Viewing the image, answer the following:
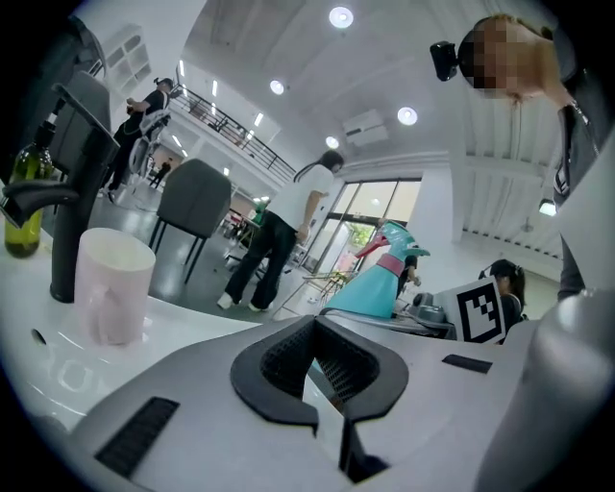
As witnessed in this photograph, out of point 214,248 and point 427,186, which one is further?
point 427,186

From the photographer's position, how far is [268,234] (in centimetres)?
111.5

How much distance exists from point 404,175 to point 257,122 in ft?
19.453

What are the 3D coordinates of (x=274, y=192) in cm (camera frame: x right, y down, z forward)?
(-155.8, -222.7, 593.2)

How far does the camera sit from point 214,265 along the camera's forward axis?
150.8 cm

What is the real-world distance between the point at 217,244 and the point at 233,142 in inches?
182.36

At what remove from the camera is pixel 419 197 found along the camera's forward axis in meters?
3.292

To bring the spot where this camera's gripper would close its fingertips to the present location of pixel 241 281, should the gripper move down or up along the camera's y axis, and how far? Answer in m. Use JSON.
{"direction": "down", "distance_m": 0.225}

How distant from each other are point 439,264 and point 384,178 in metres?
3.688

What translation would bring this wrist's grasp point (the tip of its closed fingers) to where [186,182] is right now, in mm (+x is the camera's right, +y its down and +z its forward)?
(-694, -400, 515)

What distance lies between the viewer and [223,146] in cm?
410.4

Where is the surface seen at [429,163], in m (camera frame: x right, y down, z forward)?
(3.557, -2.431, 3.314)

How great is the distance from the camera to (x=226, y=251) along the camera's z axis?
7.493 ft

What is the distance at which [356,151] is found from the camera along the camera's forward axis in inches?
203.44

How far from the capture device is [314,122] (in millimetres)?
4763

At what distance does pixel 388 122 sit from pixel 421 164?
163.7cm

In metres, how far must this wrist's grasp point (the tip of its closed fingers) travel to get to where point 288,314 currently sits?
1.504

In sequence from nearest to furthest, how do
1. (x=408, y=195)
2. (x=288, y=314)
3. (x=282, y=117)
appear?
(x=288, y=314) < (x=408, y=195) < (x=282, y=117)

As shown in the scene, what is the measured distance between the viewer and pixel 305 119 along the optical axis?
4.762m

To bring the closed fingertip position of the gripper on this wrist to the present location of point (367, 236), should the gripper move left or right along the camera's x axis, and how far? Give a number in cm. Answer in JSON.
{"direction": "right", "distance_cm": 180.2}

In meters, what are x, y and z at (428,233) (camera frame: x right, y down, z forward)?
(2.709, -0.242, 2.819)

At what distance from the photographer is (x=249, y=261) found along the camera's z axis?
1065 mm

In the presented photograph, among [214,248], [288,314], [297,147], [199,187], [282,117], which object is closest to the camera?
[199,187]

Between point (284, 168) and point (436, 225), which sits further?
point (284, 168)

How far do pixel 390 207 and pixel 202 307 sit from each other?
501.7cm

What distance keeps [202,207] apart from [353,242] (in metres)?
4.554

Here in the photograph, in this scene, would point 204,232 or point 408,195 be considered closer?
point 204,232
